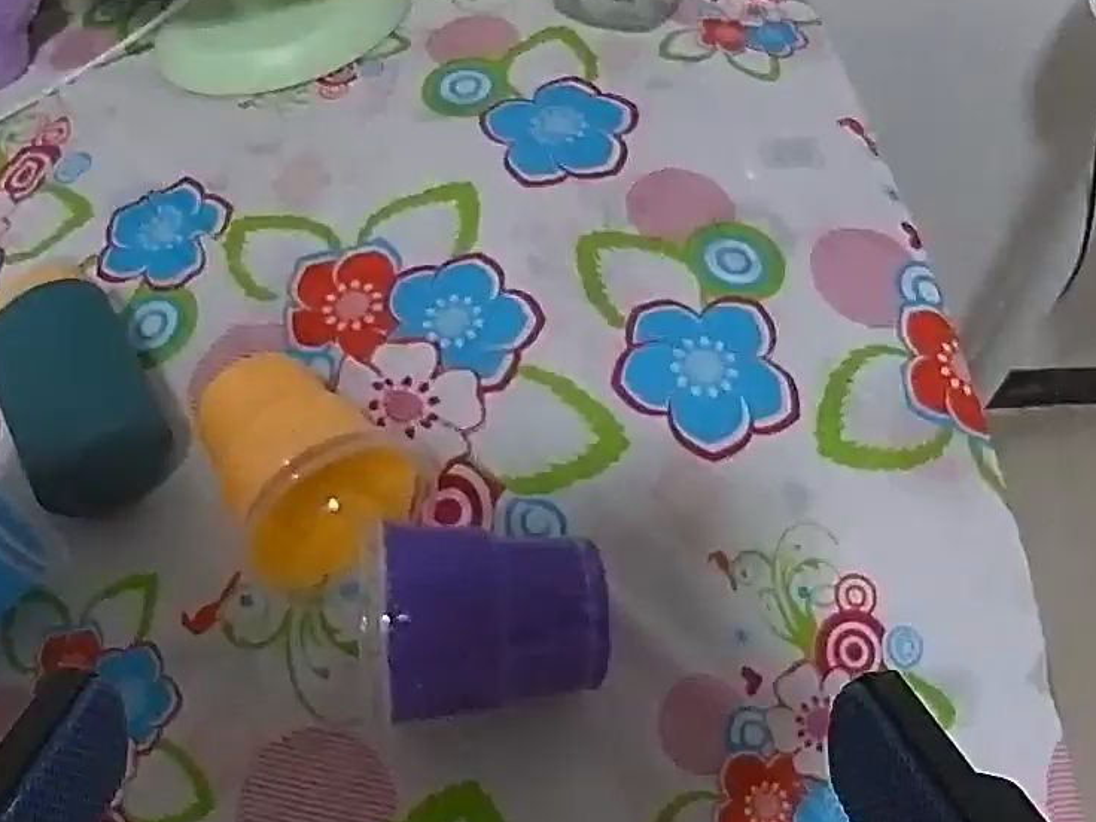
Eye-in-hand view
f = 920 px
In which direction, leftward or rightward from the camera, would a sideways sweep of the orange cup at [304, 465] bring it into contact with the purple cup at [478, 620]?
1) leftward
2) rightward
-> 2)
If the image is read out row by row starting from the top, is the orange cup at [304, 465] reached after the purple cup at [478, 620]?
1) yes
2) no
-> 2)
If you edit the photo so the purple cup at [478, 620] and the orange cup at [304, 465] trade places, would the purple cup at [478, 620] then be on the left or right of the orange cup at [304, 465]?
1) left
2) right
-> 1)
